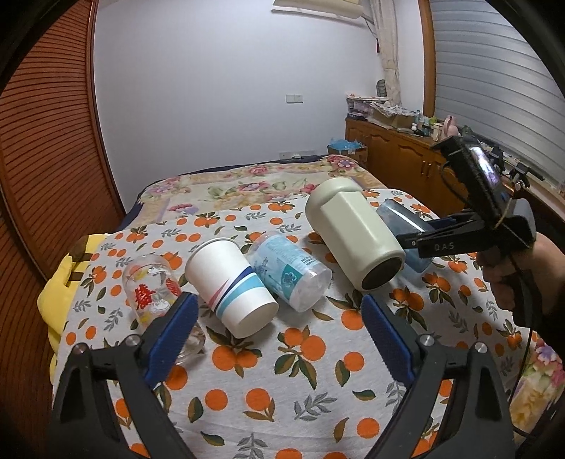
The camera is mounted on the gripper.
The span of the cream lidded mug at (350, 237) from edge to edge is 0.07 m.
In camera coordinates, the floral blanket at (247, 184) has a depth of 1.14 m.
The camera is separated from the cream lidded mug at (350, 237) by 0.23 m.
Of the white paper cup at (230, 286) and the wooden cabinet at (399, 148), the one nearer the lens is the white paper cup.
The picture puts the orange-print cloth at (300, 371) at a depth of 0.17 m.
